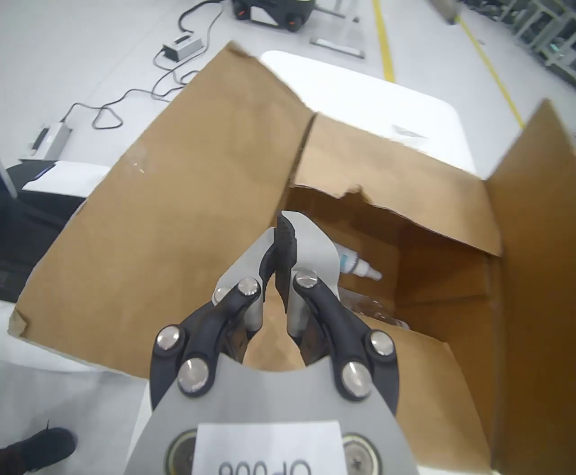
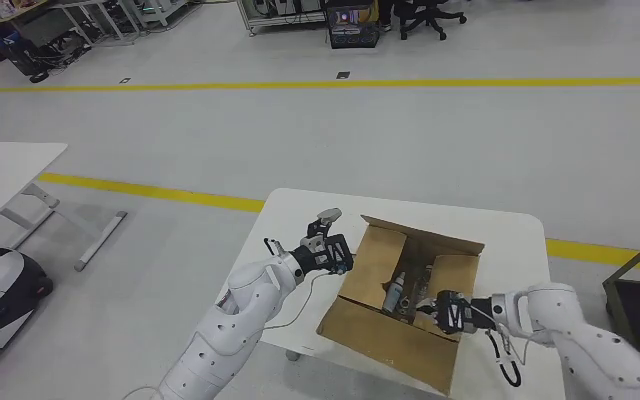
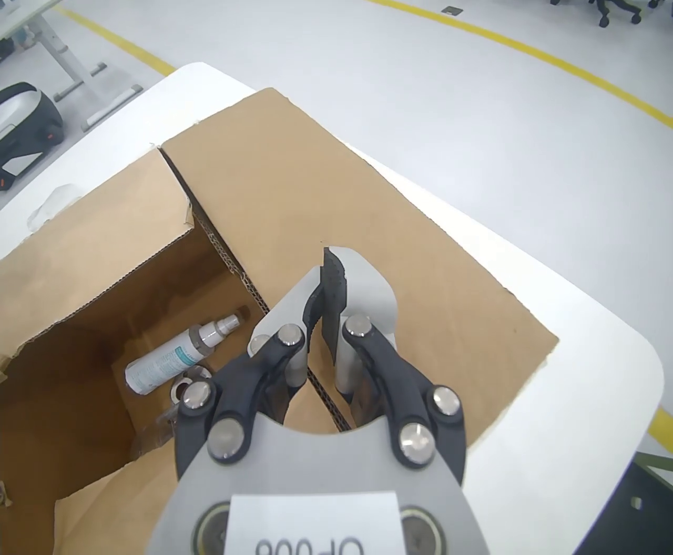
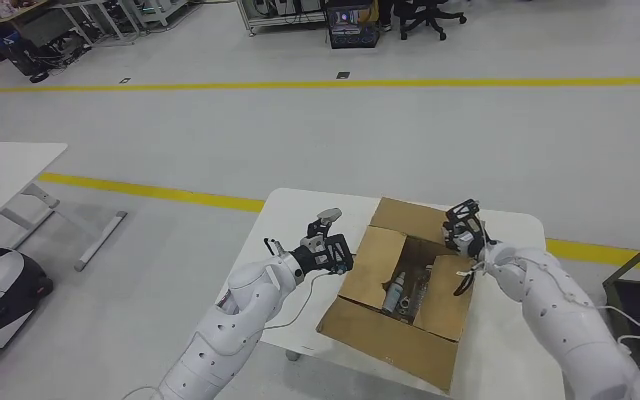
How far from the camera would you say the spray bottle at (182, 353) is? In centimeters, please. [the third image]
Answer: 27.2
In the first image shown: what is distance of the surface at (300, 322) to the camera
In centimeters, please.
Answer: 8.9
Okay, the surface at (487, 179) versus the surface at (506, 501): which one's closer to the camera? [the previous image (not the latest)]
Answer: surface at (506, 501)
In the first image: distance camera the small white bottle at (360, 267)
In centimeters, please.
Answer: 32.5
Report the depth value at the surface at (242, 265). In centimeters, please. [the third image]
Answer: 15.7
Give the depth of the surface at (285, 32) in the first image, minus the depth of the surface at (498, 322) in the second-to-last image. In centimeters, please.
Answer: 160.2
